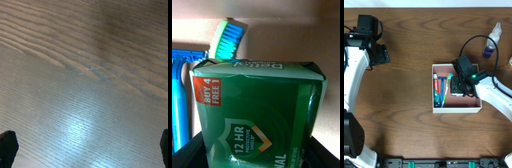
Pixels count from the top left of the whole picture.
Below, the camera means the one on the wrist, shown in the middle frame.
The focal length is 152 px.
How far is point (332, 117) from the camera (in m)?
0.117
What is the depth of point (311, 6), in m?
0.090
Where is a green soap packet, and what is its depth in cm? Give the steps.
Pixel: (256, 112)
Edge pixels: (198, 113), (317, 113)
Span in the image = 317 - 198 = 119 px
Physical span ≈ 4.8 cm
Distance = focal length × physical span / span in the image = 152 × 4.8 / 119 = 6.1 cm
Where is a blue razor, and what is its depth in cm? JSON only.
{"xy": [177, 102], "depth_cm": 11.9}
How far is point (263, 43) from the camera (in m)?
0.116
